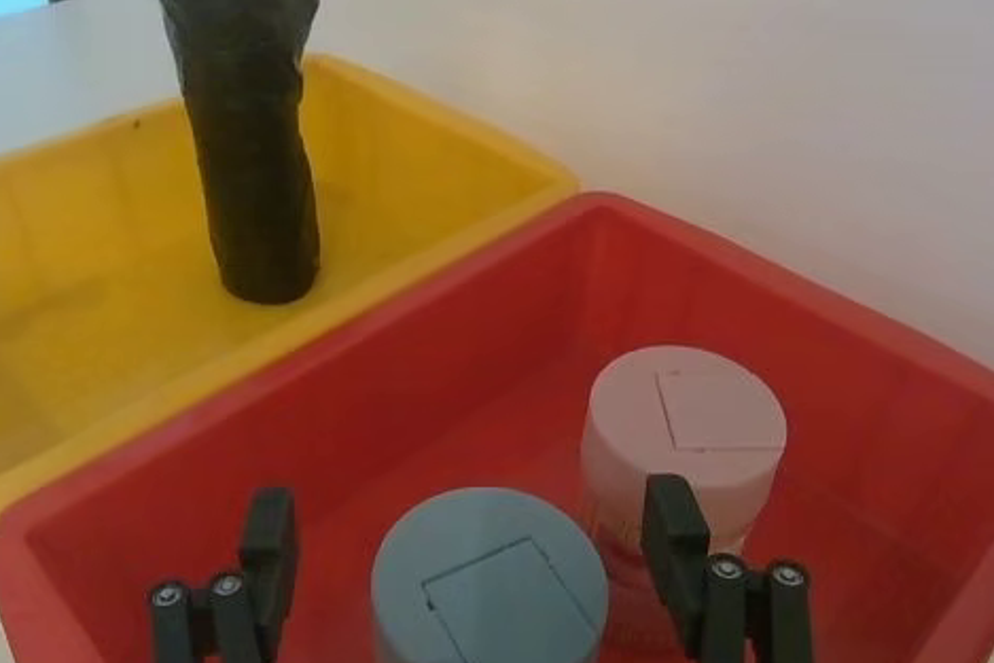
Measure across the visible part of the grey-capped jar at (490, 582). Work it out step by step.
Real size ~ 5.0 cm
Endpoints: (371, 584), (607, 581)
Size in pixels = sqrt((607 - 371)**2 + (584 - 581)**2) = 236 px
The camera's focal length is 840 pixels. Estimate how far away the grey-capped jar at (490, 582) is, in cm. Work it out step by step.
Distance from the camera = focal length * real size / size in pixels = 840 * 5.0 / 236 = 17.8 cm
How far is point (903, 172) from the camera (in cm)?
29.4
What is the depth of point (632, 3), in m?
0.343
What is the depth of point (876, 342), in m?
0.258
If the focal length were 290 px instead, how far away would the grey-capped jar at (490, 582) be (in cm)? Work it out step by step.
Distance from the camera = focal length * real size / size in pixels = 290 * 5.0 / 236 = 6.1 cm
